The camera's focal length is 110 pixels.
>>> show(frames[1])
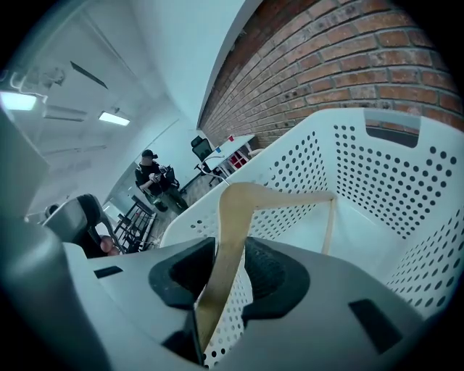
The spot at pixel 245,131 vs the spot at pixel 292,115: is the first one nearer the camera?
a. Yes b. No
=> b
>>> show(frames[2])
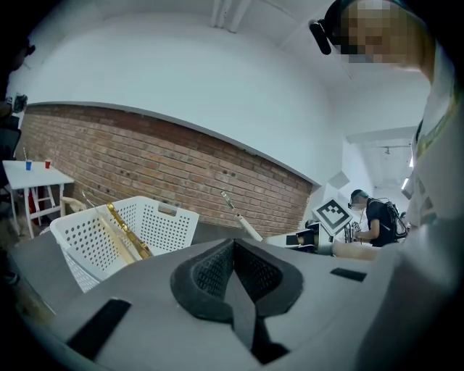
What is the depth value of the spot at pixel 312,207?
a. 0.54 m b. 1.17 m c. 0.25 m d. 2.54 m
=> b
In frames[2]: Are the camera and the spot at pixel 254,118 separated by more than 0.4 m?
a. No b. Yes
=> b
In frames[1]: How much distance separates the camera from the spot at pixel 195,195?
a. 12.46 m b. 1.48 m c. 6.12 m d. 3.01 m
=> d
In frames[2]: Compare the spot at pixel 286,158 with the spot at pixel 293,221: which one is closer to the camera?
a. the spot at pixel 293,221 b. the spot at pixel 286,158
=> b
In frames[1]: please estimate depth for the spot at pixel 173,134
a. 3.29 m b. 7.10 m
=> a
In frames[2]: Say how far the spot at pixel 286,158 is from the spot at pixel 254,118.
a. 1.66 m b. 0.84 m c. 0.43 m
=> c
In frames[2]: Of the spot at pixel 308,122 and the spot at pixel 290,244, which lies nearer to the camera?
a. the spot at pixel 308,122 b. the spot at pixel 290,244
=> b
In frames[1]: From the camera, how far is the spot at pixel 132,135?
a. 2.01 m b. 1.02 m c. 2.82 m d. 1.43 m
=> c
